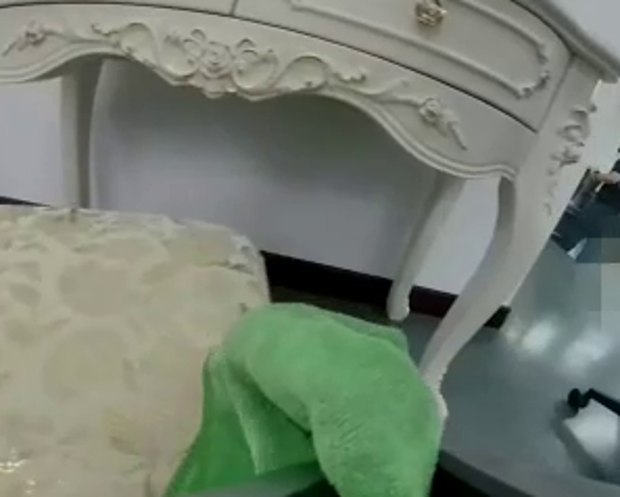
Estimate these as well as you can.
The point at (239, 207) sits 35.5 in from the camera.
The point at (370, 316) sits 37.1 in from the camera.
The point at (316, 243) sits 36.6 in from the camera.
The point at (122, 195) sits 35.8 in from the camera.
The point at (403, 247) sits 35.8 in from the camera.
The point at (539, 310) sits 49.5 in from the camera.
